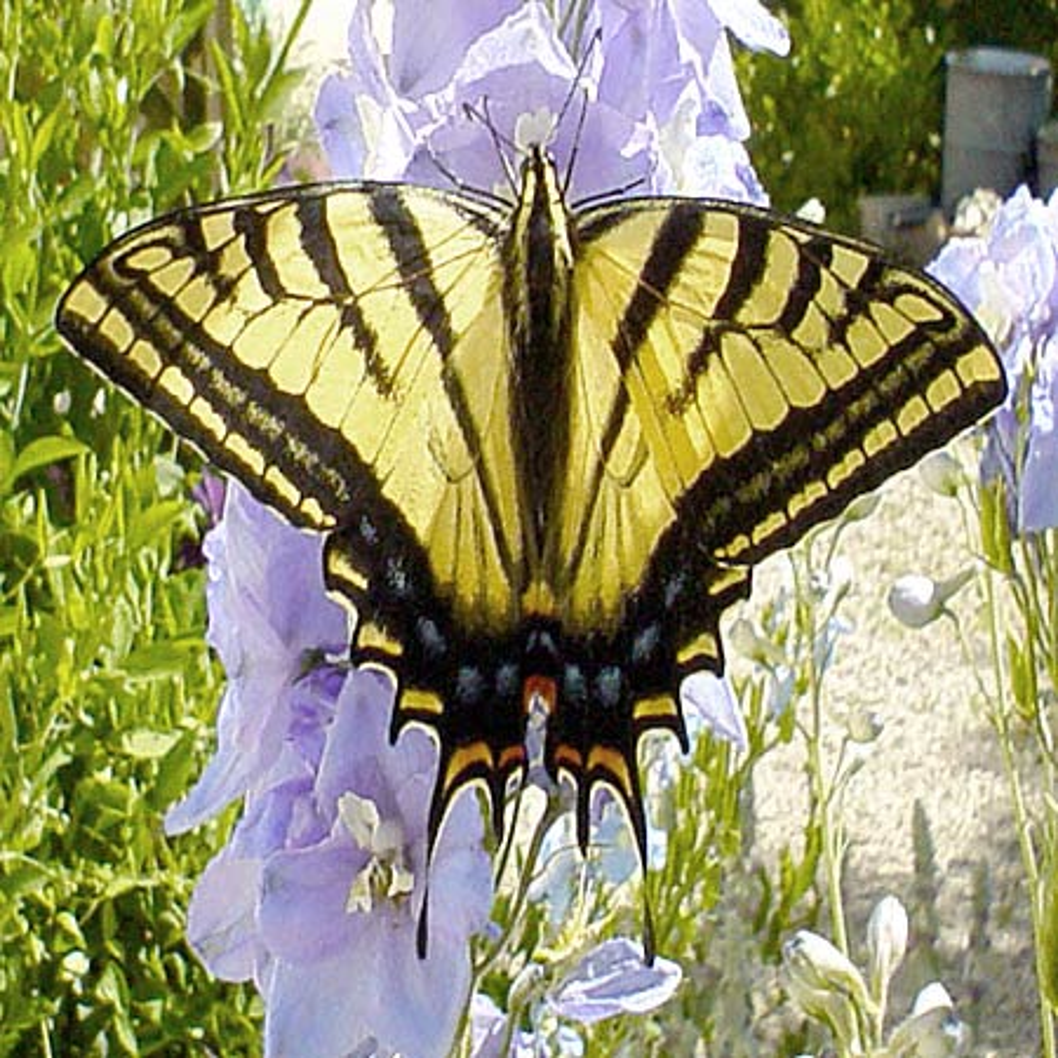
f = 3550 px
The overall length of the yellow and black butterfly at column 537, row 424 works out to 3.5 in.
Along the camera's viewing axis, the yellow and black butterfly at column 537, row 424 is 13.3 in out.
